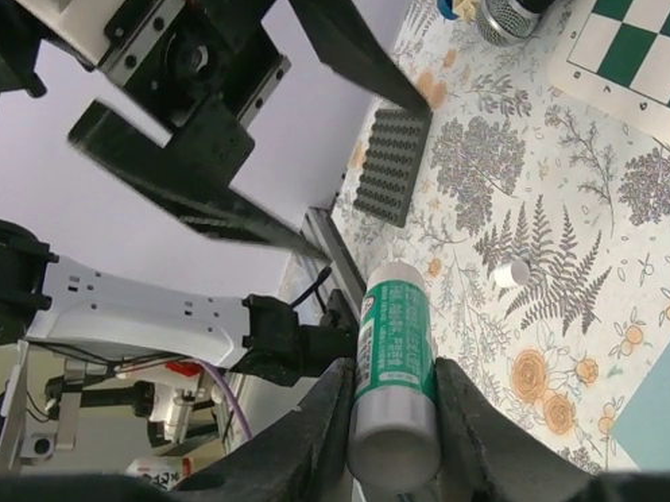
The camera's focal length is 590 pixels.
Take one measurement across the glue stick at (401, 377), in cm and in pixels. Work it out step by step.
Actual size ~ 1.7 cm
Endpoints: (356, 377), (433, 377)
Size in the image = 433 - 356 = 77 px
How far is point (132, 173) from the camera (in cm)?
24.0
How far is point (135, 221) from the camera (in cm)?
84.2
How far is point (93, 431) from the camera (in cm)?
208.3
